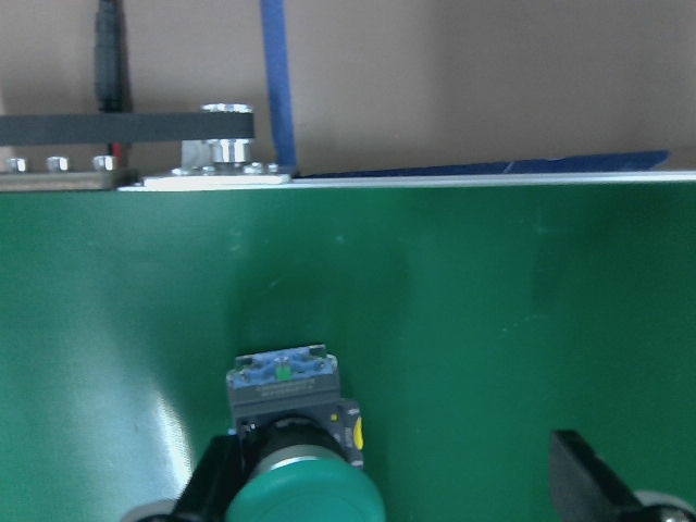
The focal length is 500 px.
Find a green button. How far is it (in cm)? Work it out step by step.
Location: (322, 489)
Edge pixels: (240, 491), (377, 491)
Span in pixels = 377 - 240 = 137 px
Actual span ≈ 3.7 cm
Depth = focal length · actual span / span in pixels = 500 · 3.7 / 137 = 13.5 cm
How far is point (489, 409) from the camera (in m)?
0.192
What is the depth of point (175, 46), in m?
0.218
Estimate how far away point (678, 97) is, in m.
0.242
